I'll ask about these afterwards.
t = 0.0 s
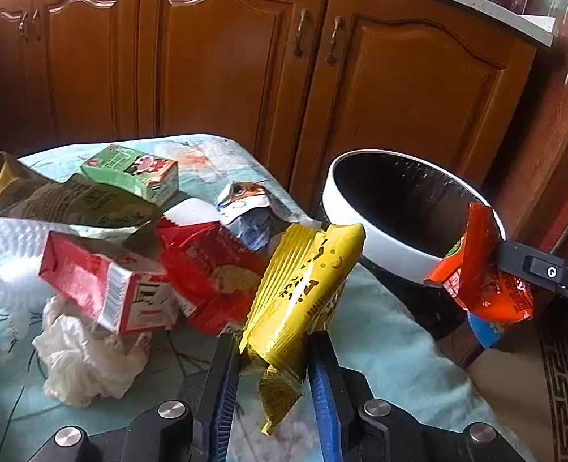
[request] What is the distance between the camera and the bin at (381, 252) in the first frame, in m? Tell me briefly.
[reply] Its depth is about 0.327 metres.
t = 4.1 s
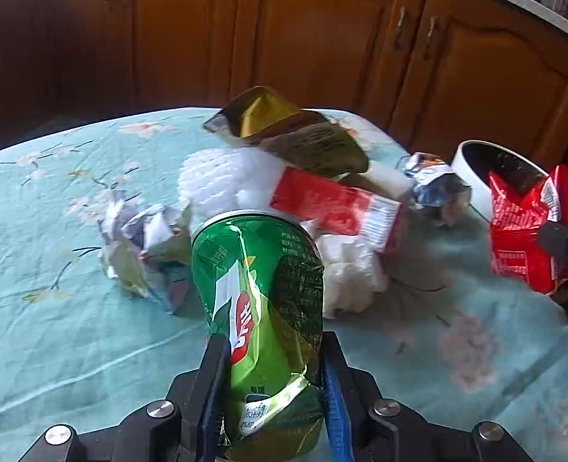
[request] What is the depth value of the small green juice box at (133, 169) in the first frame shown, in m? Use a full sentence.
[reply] The camera is 0.328 metres from the small green juice box at (133, 169) in the first frame shown.
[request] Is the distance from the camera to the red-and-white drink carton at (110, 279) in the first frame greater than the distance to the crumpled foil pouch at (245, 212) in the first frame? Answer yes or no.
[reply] No
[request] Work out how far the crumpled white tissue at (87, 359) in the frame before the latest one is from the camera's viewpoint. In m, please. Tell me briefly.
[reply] Roughly 0.151 metres from the viewpoint.
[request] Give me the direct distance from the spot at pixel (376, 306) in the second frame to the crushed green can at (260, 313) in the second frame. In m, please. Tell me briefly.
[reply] The distance is about 0.162 metres.
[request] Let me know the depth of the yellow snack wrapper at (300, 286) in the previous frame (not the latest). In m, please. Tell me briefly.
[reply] About 0.110 metres.
